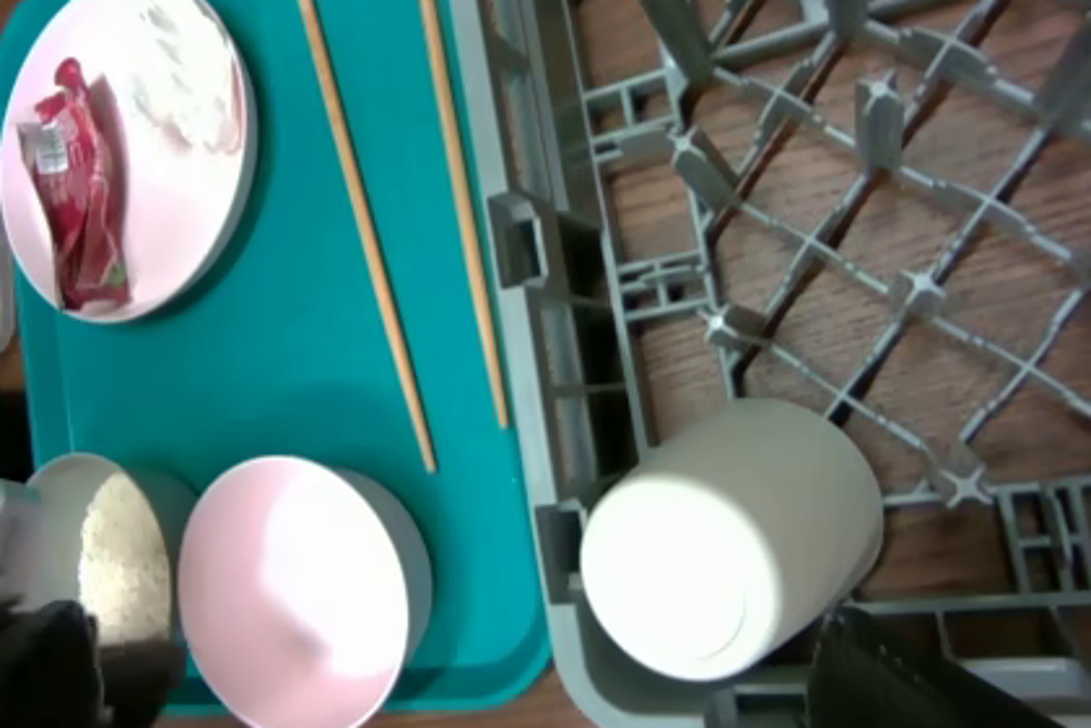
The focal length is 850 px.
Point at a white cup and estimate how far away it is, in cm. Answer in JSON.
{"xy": [731, 539], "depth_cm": 21.1}
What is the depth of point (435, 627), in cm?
37.5
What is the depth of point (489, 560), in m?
0.364
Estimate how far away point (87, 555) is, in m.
0.463
